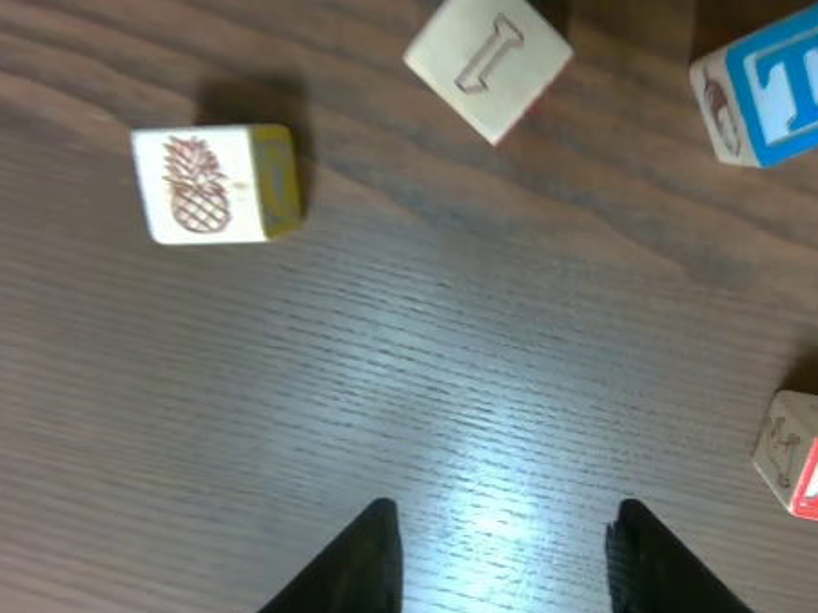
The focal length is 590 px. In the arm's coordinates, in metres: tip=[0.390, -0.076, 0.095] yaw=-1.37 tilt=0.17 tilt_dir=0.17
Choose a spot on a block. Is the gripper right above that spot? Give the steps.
Block: pixel (488, 53)
Going straight down, the gripper lands at: (495, 340)
Error right in the image ≈ -0.002 m
Error up in the image ≈ 0.082 m
Image right, in the arm's axes = (cos(yaw), sin(yaw)) = (cos(-1.37), sin(-1.37)) = (0.199, -0.980)
Image up, in the arm's axes = (-sin(yaw), cos(yaw)) = (0.980, 0.199)
Move = error right · image right + error up · image up = -0.002 · (0.199, -0.980) + 0.082 · (0.980, 0.199) = (0.080, 0.018) m
Target = tip + move = (0.390, -0.076) + (0.080, 0.018) = (0.470, -0.058) m
Length of the move = √(0.080² + 0.018²) = 0.082 m
Lined up (within 0.02 m)? 0.082 ≥ 0.02, so no
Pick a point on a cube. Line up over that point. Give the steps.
Cube: pixel (214, 171)
Going straight down, the gripper lands at: (495, 340)
Error right in the image ≈ -0.072 m
Error up in the image ≈ 0.054 m
Image right, in the arm's axes = (cos(yaw), sin(yaw)) = (cos(-1.37), sin(-1.37)) = (0.199, -0.980)
Image up, in the arm's axes = (-sin(yaw), cos(yaw)) = (0.980, 0.199)
Move = error right · image right + error up · image up = -0.072 · (0.199, -0.980) + 0.054 · (0.980, 0.199) = (0.039, 0.081) m
Target = tip + move = (0.390, -0.076) + (0.039, 0.081) = (0.429, 0.005) m
Length of the move = √(0.039² + 0.081²) = 0.090 m
Already lined up (within 0.02 m)? 0.090 ≥ 0.02, so no
